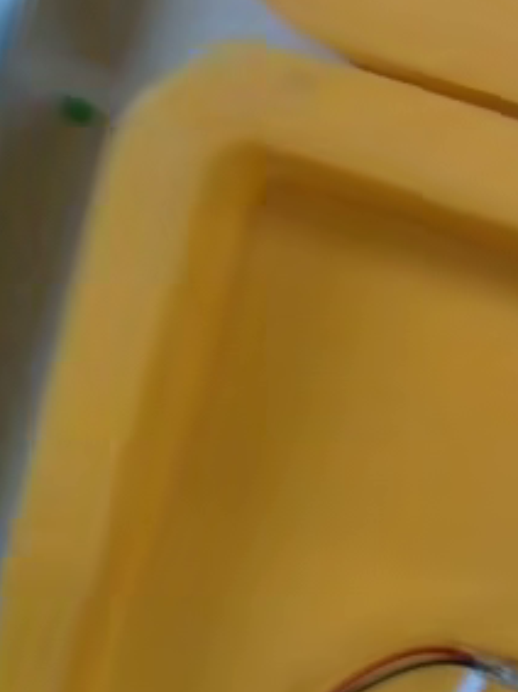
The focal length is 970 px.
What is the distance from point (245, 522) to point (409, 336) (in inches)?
2.37

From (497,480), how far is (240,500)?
2.42 inches

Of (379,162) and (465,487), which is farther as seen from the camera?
(465,487)

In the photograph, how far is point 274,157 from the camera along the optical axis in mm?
161

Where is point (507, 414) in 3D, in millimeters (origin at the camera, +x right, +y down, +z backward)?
(57, 16, -227)

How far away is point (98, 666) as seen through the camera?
244 mm

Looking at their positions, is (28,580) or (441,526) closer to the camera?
(28,580)

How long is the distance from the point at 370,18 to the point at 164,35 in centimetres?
7.9

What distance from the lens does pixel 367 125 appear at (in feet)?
0.51

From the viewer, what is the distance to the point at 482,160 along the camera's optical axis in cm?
15.6

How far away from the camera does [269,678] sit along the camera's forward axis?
0.796ft

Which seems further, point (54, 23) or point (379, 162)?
point (54, 23)

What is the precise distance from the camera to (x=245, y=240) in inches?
8.86

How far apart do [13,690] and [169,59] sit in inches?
5.49

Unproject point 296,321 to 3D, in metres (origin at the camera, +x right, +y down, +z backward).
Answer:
(0.009, -0.005, -0.228)

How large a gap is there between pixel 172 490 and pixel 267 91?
0.370ft

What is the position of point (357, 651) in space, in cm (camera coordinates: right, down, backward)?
(2.5, 7.7, -24.0)

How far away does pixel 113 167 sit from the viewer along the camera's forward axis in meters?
0.16

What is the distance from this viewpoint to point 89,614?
0.18 meters

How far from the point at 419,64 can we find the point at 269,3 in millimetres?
25

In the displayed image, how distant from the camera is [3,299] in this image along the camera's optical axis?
235 millimetres
